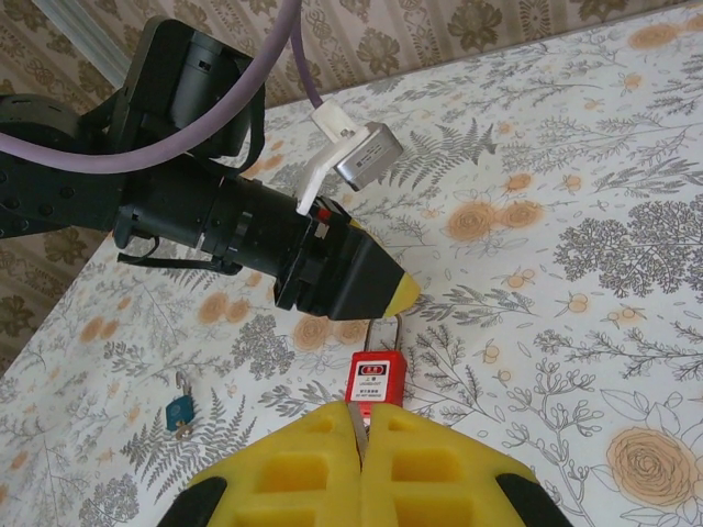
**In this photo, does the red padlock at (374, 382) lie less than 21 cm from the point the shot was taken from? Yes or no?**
no

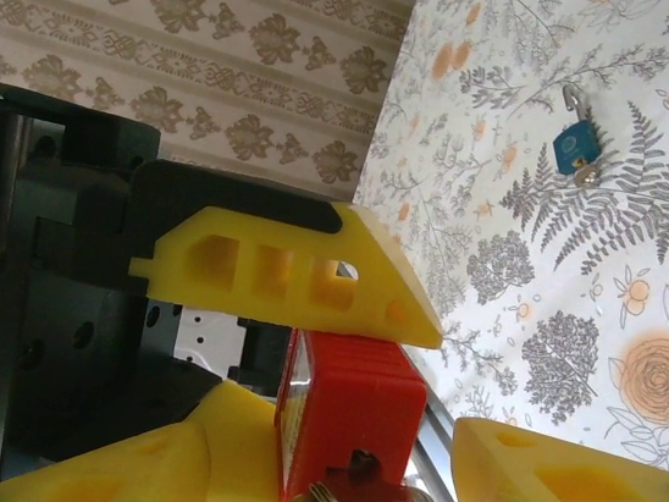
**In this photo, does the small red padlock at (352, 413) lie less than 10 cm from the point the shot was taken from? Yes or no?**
yes

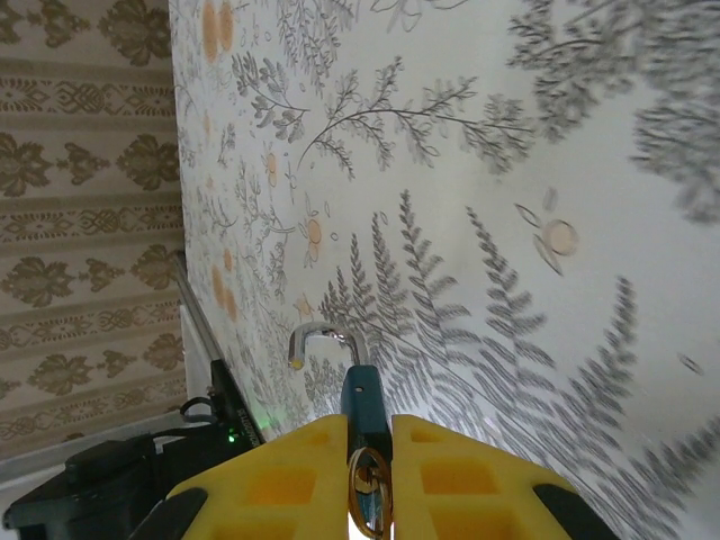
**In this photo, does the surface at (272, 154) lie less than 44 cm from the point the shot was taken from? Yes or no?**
yes

